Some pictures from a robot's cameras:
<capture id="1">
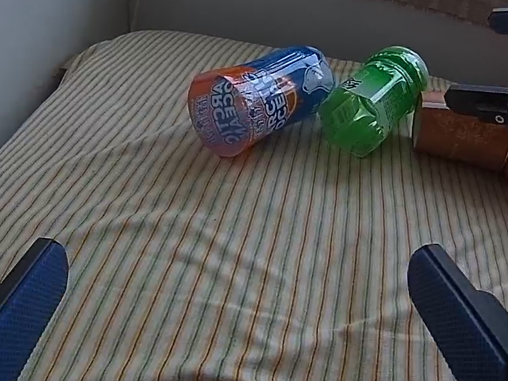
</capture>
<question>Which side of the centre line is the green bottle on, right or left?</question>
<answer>right</answer>
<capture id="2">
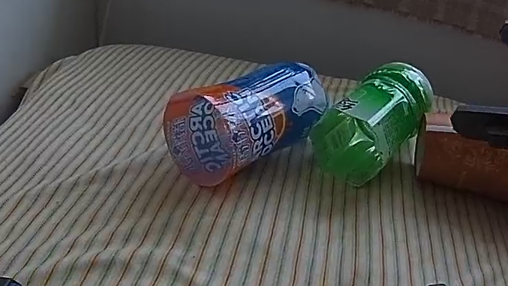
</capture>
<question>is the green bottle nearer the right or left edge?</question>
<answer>right</answer>
